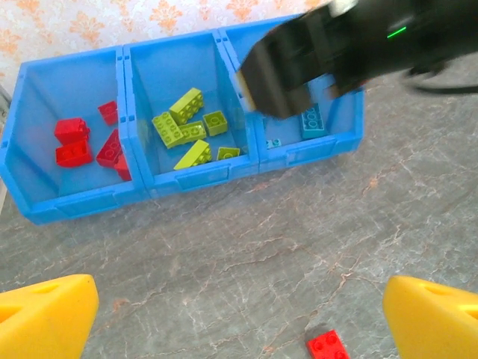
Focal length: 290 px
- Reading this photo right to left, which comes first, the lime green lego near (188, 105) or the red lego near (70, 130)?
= the lime green lego
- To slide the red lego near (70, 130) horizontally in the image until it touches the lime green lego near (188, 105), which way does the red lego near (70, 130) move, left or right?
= right
